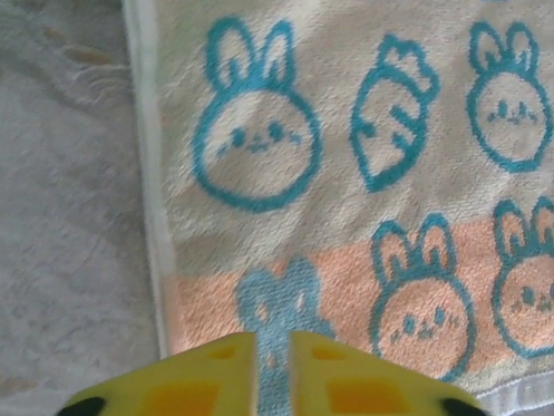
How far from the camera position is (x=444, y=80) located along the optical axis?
18.6cm

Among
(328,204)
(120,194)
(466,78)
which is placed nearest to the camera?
(120,194)

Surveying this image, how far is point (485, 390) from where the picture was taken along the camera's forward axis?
0.19 metres

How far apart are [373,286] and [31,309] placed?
121mm

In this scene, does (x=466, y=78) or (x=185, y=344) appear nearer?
(x=185, y=344)

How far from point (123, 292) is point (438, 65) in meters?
0.15

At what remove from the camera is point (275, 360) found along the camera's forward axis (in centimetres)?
15.8

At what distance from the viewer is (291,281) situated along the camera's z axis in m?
0.16

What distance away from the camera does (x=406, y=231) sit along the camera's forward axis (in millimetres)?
178

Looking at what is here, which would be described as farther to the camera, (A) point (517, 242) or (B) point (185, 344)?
(A) point (517, 242)

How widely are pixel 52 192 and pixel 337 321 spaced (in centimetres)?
11.0

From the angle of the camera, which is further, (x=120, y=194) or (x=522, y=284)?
(x=522, y=284)

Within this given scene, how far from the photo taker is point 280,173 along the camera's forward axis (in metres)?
0.16

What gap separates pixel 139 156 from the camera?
0.484 feet

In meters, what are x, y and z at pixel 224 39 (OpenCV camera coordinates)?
(-0.019, -0.060, 0.154)

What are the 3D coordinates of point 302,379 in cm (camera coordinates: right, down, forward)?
(0.4, 2.7, 7.1)

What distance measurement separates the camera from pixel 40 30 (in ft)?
0.45

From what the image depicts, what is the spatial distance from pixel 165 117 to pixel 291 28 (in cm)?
5.9

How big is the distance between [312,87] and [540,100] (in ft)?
0.38

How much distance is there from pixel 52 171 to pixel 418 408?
126 millimetres

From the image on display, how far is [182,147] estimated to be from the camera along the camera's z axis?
151mm

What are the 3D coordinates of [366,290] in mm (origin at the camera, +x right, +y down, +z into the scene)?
(34, 32, 171)

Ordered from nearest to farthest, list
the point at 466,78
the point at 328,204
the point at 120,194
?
the point at 120,194, the point at 328,204, the point at 466,78
